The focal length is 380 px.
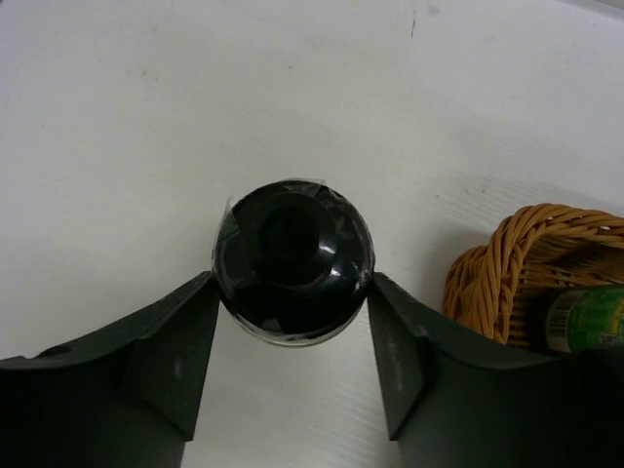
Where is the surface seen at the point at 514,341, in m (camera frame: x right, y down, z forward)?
(0.124, 0.061, 0.223)

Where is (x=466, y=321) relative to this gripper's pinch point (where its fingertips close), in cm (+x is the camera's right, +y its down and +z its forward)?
(8.7, 2.5, 4.3)

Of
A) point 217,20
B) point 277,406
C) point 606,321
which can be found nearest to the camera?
point 606,321

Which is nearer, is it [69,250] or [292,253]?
[292,253]

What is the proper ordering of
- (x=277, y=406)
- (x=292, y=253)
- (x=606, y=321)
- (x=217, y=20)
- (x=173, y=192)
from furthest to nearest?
1. (x=217, y=20)
2. (x=173, y=192)
3. (x=277, y=406)
4. (x=606, y=321)
5. (x=292, y=253)

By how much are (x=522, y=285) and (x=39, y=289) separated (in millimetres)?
295

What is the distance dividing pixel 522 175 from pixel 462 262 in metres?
0.085

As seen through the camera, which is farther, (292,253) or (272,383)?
(272,383)

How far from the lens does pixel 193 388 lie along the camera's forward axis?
0.117m

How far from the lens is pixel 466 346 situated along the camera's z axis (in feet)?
0.247

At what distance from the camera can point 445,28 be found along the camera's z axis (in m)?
0.281

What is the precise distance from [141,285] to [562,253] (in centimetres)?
24.5

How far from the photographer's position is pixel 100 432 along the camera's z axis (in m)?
0.067

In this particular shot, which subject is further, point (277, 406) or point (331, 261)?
point (277, 406)

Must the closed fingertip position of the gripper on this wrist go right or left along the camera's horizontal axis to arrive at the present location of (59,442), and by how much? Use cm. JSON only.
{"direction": "left", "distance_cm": 3.4}

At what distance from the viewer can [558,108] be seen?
269mm

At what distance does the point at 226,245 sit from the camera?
12.4cm

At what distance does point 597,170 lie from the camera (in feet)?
0.849

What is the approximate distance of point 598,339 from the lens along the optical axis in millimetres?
173

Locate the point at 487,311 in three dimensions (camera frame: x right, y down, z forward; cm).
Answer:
(8.4, 3.3, 17.4)

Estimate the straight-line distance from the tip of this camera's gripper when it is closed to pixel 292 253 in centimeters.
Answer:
3.7

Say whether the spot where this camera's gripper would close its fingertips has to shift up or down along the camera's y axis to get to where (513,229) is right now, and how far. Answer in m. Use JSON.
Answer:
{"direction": "up", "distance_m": 0.021}

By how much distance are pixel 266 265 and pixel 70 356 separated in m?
0.058

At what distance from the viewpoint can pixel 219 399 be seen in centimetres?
22.0

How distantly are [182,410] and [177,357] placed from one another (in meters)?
0.017

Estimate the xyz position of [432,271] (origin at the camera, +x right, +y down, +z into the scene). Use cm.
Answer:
(8.1, 2.0, 24.0)

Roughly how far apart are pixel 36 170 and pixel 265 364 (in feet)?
0.644
